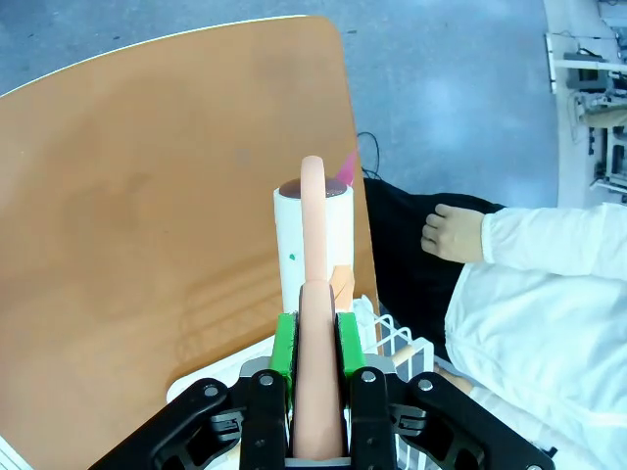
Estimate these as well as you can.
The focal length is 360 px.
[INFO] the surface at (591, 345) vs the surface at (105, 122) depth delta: 12 centimetres
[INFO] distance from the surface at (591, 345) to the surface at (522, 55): 218 centimetres
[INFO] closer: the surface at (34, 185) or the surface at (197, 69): the surface at (34, 185)
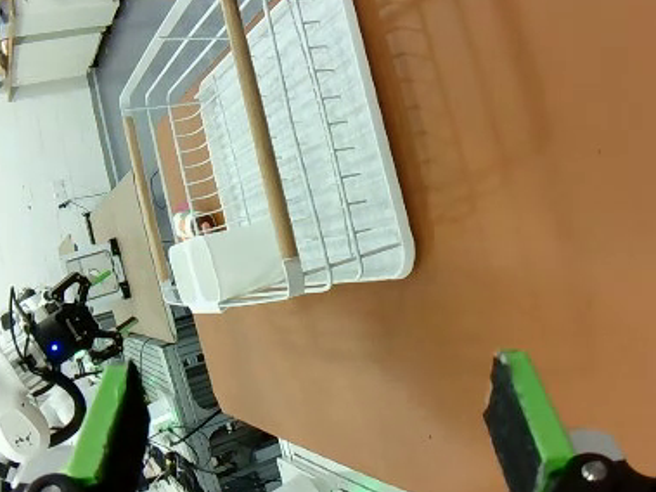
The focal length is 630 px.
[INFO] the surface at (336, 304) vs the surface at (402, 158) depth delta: 17 centimetres
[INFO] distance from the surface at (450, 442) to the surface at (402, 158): 29 centimetres
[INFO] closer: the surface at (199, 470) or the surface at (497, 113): the surface at (497, 113)
